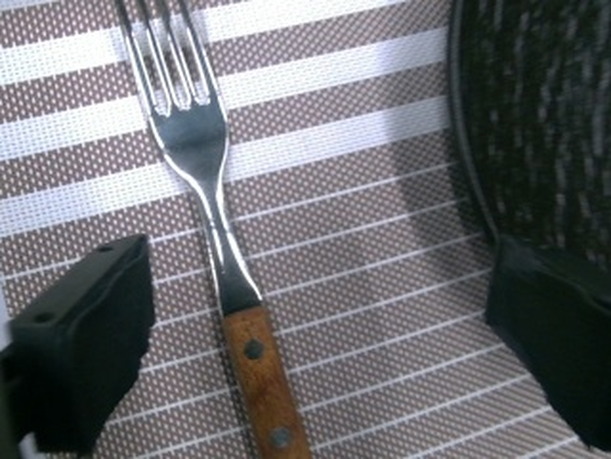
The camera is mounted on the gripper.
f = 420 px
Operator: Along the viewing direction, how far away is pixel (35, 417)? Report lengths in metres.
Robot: Roughly 0.063 m from the viewpoint.
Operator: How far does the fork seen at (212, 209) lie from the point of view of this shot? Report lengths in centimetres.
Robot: About 12.9 cm.
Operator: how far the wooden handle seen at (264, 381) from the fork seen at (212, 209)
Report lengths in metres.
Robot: 0.055 m or so.
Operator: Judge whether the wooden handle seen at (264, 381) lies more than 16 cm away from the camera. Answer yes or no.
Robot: No.
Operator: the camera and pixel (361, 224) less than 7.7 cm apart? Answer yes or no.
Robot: No.
